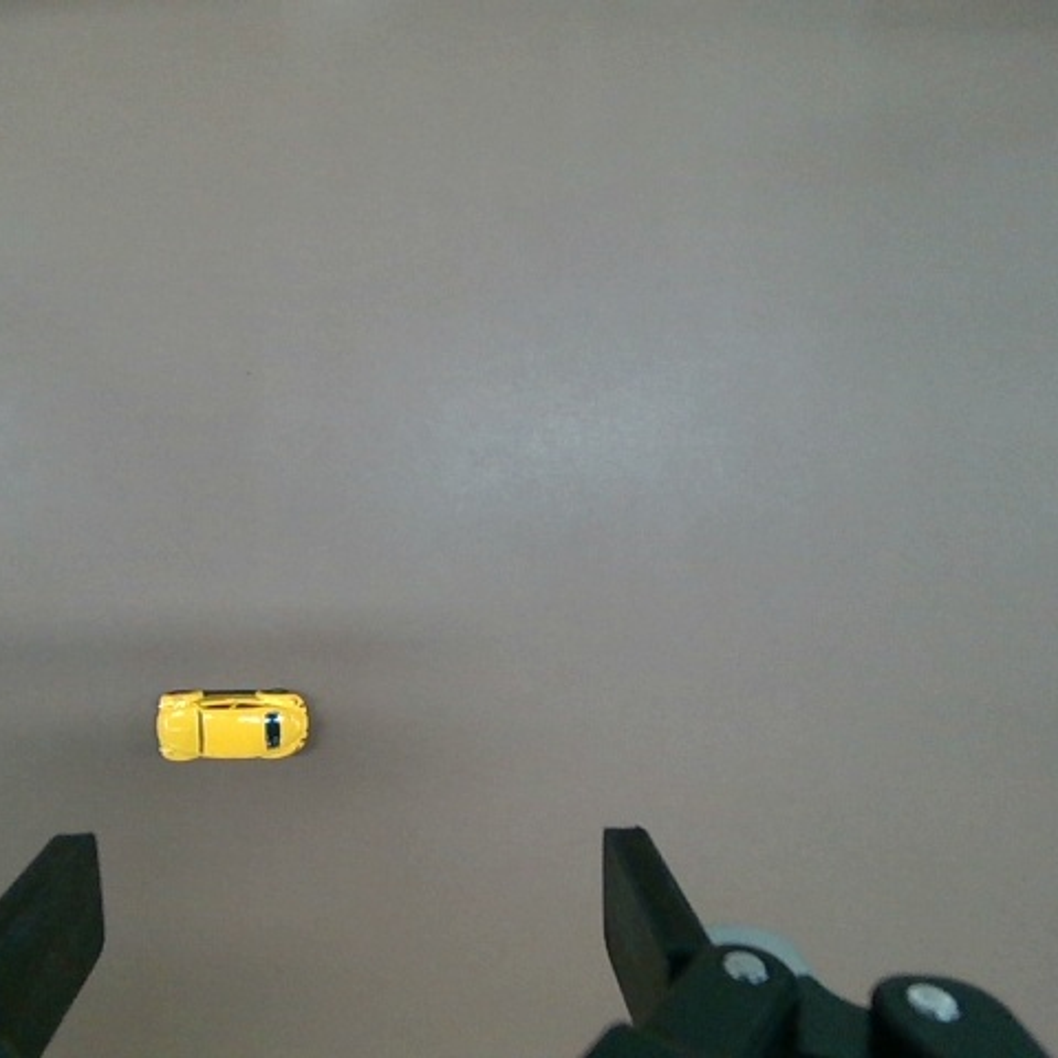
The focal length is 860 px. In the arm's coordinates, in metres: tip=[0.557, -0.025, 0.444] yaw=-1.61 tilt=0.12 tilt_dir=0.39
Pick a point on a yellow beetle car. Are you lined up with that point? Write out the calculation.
Yellow beetle car: at (234, 728)
Going straight down, the gripper lands at: (423, 611)
Gap right in the image ~ -0.129 m
Gap up in the image ~ -0.074 m
Image right, in the arm's axes = (cos(yaw), sin(yaw)) = (cos(-1.61), sin(-1.61)) = (-0.039, -0.999)
Image up, in the arm's axes = (-sin(yaw), cos(yaw)) = (0.999, -0.039)
Move = gap right * image right + gap up * image up = -0.129 * (-0.039, -0.999) + (-0.074) * (0.999, -0.039) = (-0.069, 0.132) m
Target = tip + move = (0.557, -0.025) + (-0.069, 0.132) = (0.488, 0.107) m
Length of the move = sqrt((-0.069)**2 + 0.132**2) = 0.149 m
Lined up (within 0.02 m)? 0.149 >= 0.02, so no
